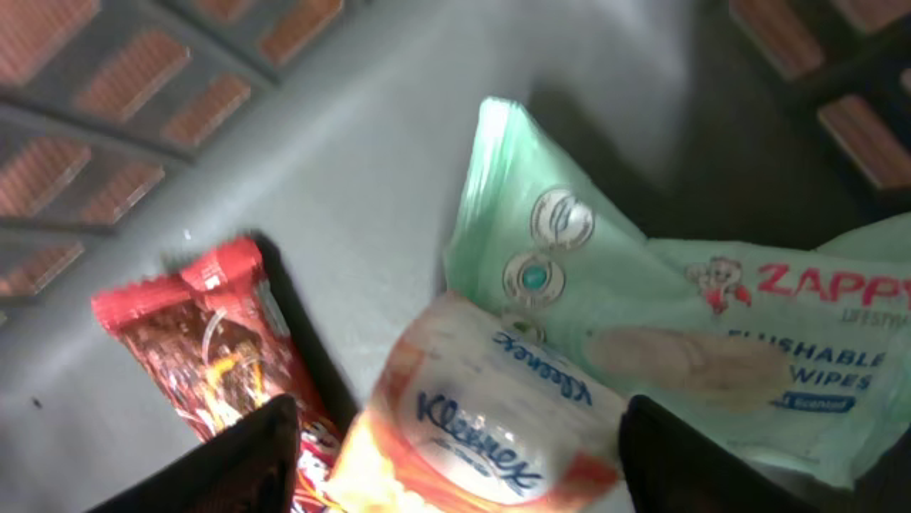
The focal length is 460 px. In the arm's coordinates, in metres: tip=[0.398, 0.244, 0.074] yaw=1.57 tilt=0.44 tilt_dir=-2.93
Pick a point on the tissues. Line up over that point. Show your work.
Tissues: at (477, 413)
Where the gripper would land: (453, 420)
Gap right in the image: about 0.005 m
Gap up in the image: about 0.003 m
Image right, in the arm's axes = (cos(yaw), sin(yaw)) = (cos(1.57), sin(1.57)) = (0.001, 1.000)
Image up, in the arm's axes = (-sin(yaw), cos(yaw)) = (-1.000, 0.001)
Move = gap right * image right + gap up * image up = 0.005 * (0.001, 1.000) + 0.003 * (-1.000, 0.001) = (-0.003, 0.005) m
New position = tip + move = (0.398, 0.244) + (-0.003, 0.005) = (0.395, 0.249) m
Distance to move = sqrt((-0.003)^2 + 0.005^2) = 0.006 m
Lined up to begin with (within 0.02 m)? 0.006 < 0.02, so yes
